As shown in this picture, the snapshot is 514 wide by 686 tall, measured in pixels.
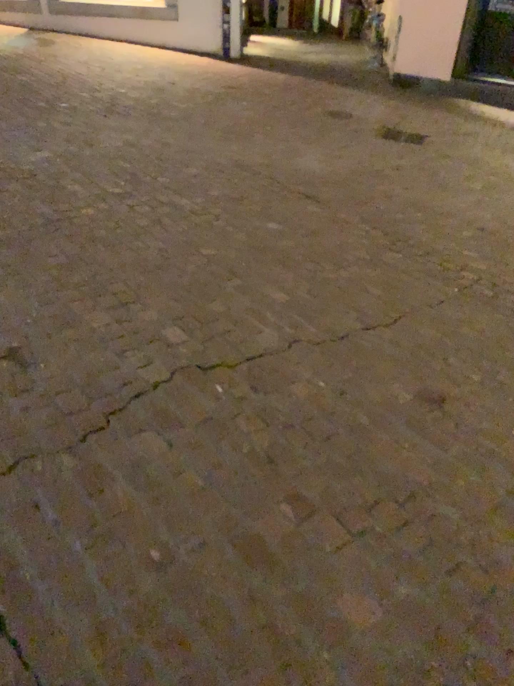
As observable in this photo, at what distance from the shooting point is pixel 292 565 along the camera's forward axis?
147cm

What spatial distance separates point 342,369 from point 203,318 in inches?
25.1

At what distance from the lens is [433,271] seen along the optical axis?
3.32 meters

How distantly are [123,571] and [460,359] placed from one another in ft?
5.67

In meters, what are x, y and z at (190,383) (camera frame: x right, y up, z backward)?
(-0.24, -0.17, -2.04)

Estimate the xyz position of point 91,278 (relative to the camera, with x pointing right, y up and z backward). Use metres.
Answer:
(-0.76, 0.26, -2.58)

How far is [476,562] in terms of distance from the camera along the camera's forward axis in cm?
158

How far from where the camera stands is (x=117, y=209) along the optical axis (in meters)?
3.34

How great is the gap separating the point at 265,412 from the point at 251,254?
1.34 meters

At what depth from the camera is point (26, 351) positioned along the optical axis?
6.73 ft

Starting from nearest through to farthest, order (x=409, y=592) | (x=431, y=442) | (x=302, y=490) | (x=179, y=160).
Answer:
(x=409, y=592)
(x=302, y=490)
(x=431, y=442)
(x=179, y=160)

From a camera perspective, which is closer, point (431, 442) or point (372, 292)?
point (431, 442)

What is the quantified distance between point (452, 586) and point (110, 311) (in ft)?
5.36

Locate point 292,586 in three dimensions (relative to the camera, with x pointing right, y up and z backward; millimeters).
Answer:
(90, -632, -1414)

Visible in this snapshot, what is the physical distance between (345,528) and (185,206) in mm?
2495

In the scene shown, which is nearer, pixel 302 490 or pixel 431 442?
pixel 302 490

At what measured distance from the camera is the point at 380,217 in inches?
157

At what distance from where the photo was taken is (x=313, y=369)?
225cm

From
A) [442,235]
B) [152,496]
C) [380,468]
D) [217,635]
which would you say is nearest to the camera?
[217,635]

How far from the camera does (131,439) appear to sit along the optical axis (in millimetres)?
1753

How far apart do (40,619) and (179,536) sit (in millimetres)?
379

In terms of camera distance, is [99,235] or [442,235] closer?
[99,235]

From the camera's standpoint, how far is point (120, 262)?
2.77 metres
